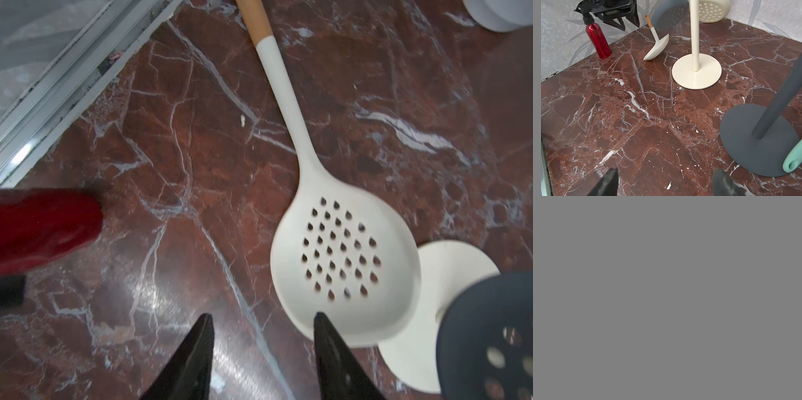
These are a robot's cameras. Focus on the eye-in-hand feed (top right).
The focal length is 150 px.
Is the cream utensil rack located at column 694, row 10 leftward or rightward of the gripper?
right

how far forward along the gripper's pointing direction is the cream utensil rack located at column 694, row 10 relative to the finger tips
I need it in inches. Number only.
11.6

